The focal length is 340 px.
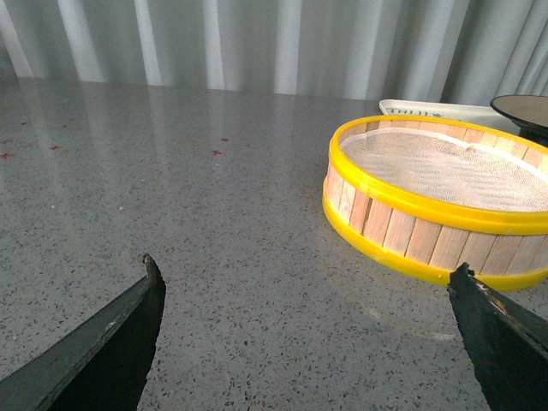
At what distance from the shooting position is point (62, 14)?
2.261 ft

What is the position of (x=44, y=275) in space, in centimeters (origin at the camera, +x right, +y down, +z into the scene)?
(-16.9, 4.8, 25.0)

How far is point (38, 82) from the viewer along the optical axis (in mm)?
763

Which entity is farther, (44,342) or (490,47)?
(490,47)

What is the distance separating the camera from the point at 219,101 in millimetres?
690

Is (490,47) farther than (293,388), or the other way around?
(490,47)

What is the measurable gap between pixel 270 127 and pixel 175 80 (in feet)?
1.059

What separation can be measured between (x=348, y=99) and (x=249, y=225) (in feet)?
1.742

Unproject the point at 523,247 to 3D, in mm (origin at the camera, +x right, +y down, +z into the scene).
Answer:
(174, 25, 236)

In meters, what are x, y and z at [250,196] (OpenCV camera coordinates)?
(-0.024, -0.015, 0.360)

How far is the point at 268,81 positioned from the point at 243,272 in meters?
0.583

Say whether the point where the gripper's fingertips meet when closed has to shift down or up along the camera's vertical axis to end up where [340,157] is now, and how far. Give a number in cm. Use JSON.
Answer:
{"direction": "up", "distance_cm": 6.7}

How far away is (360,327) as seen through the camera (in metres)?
0.222

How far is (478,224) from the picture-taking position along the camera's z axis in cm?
22.8

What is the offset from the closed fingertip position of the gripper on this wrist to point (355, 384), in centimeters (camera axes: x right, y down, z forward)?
(3.7, 7.5, 8.7)

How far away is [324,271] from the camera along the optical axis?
26.6 cm

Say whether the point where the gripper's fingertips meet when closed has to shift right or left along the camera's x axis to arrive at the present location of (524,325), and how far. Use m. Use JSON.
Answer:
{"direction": "right", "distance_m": 0.046}

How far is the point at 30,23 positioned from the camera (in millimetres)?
720

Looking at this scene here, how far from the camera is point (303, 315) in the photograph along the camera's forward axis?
228mm

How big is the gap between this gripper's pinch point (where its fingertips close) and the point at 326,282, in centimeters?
16.0

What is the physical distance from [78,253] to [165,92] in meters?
0.544

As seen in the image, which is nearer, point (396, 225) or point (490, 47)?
point (396, 225)

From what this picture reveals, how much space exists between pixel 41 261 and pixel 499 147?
1.499ft

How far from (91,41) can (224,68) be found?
0.288 metres

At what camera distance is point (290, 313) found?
0.229 m

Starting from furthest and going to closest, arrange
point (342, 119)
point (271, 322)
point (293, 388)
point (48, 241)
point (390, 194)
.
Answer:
point (342, 119) → point (48, 241) → point (390, 194) → point (271, 322) → point (293, 388)

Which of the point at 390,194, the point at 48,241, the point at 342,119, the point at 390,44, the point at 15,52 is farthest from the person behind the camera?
the point at 15,52
